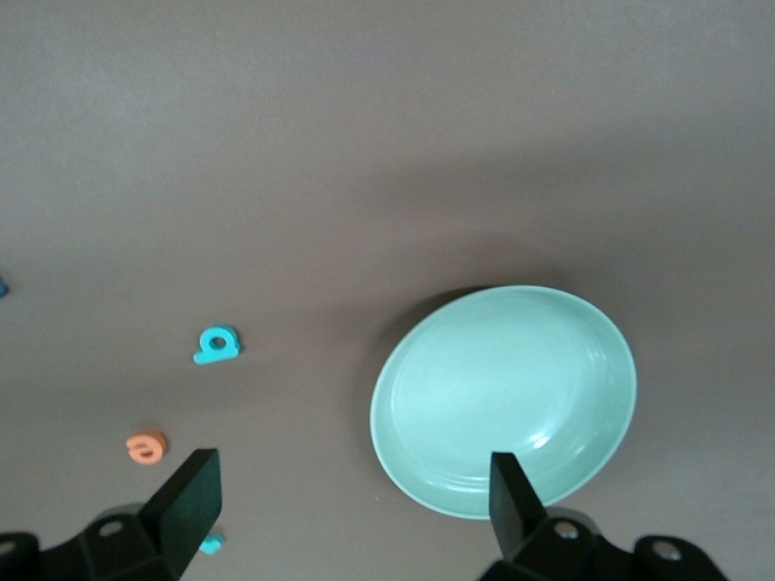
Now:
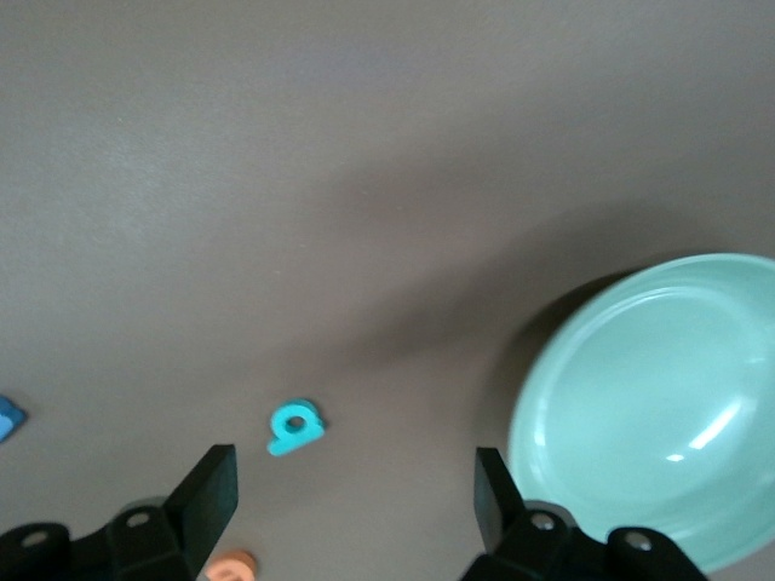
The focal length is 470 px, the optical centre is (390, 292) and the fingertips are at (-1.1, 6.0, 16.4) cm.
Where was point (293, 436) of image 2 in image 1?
[214, 352]
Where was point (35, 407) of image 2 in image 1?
[16, 285]
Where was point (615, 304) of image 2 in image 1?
[474, 308]
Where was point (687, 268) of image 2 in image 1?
[531, 293]
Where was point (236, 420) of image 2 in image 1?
[173, 330]
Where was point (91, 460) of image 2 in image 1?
[52, 336]
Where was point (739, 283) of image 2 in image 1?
[569, 313]
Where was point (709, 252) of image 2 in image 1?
[548, 286]
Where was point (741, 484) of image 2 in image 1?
[553, 460]
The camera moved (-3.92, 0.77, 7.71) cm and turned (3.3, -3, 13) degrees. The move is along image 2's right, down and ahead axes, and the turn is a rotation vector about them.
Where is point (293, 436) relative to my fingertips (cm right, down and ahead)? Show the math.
Same point in image 1: (214, 352)
Lens distortion: small
Without the rotation = (214, 352) rotated by (-3.3, 3, -13) degrees = (260, 413)
Parallax in x = 260 - 293 = -33 px
Pixels from centre = 260 - 390 = -130 px
Depth = (focal length × move right - pixels from centre × move ahead) / parallax = (470 × (-3.92) - (-130) × 7.71) / (-33) = (-1842.4 - (-1002.3)) / (-33) = -840.1 / (-33) = 25.5 cm
Right of the camera = (x - centre x) × depth / focal length = (293 - 390) × 25.5 / 470 = -5.3 cm
Down from the camera = (y - centre y) × depth / focal length = (436 - 292) × 25.5 / 470 = 7.8 cm
Offset = (right, down, depth) - fingertips = (-5.3, 7.8, 25.5) - (-1.1, 6.0, 16.4) = (-4.2, 1.8, 9.1) cm
Would the fingertips close on that exact spot? no
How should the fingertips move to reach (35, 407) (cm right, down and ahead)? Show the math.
Same point in image 1: (16, 285)
Lens distortion: small
Without the rotation = (16, 285) rotated by (-3.3, 3, -13) degrees = (63, 390)
Parallax in x = 63 - 35 = 28 px
Pixels from centre = 63 - 390 = -327 px
Depth = (focal length × move right - pixels from centre × move ahead) / parallax = (470 × (-3.92) - (-327) × 7.71) / 28 = (-1842.4 - (-2521.17)) / 28 = 678.77 / 28 = 24.2 cm
Right of the camera ≈ -18.5 cm
Down from the camera ≈ 6.0 cm
Offset = (right, down, depth) - fingertips = (-18.5, 6.0, 24.2) - (-1.1, 6.0, 16.4) = (-17.4, 0.0, 7.8) cm
Would the fingertips close on that exact spot? no
